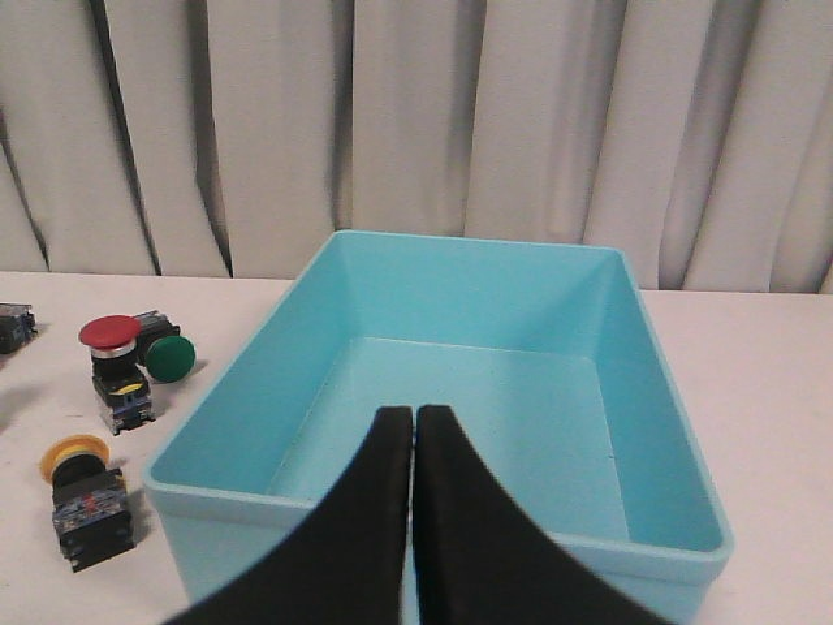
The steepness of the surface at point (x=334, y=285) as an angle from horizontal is 86 degrees.
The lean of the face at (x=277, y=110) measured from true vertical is 5 degrees.
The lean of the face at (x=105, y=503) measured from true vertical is 81 degrees.
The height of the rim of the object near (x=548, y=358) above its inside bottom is 10 centimetres.
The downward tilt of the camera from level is 27 degrees.
